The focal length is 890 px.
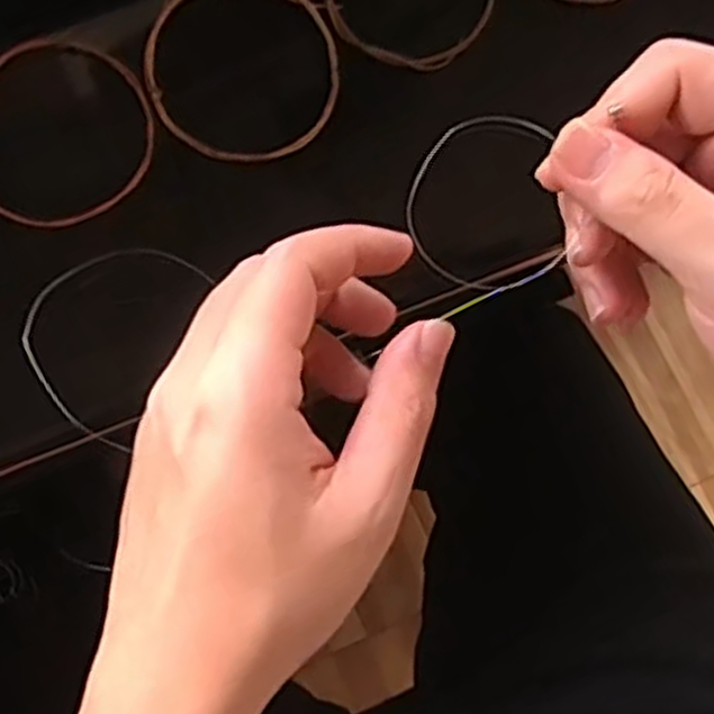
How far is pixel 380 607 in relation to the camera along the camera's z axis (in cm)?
106.9

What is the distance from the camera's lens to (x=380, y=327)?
27.8 cm

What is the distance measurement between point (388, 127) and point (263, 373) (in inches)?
11.79

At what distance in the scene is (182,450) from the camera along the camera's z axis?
0.223 meters

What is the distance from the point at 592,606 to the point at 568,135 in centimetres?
39.1

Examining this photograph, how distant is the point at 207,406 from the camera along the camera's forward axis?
22.0cm

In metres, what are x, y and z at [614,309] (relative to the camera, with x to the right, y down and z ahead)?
(0.074, -0.013, 0.265)

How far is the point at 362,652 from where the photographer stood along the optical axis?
106.5 cm

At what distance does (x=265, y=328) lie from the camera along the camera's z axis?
22.3cm

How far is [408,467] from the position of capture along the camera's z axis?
0.237 meters

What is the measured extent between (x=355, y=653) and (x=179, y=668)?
0.890m

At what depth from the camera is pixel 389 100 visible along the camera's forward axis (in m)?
0.483

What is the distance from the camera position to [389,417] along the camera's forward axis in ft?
0.781

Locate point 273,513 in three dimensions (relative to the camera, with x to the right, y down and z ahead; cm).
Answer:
(-2.1, 3.9, 21.8)

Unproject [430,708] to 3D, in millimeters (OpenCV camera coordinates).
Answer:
(44, 221, 554)

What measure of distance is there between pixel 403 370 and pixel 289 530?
0.178ft

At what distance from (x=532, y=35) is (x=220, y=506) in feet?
1.045
